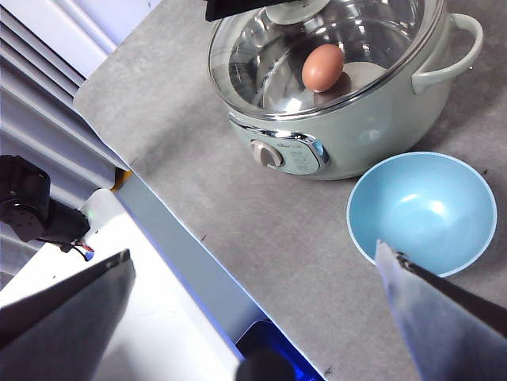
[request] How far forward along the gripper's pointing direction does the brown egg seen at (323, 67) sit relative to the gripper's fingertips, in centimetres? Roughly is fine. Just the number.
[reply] 30
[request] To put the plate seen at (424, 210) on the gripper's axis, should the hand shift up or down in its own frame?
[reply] down
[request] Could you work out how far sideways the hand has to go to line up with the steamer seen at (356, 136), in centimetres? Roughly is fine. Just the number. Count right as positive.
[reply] 9
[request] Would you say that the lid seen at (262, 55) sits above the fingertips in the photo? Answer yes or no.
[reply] yes
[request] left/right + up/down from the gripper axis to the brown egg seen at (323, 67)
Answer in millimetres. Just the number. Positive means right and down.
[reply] [71, -54]
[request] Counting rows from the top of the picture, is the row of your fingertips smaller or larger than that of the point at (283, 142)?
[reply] larger
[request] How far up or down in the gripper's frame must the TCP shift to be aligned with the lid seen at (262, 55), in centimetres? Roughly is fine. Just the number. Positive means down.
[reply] -7
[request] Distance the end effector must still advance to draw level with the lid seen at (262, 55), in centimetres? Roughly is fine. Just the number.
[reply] 37
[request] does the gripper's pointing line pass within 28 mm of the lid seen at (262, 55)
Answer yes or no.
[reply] no
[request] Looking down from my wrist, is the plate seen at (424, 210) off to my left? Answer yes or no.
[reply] no
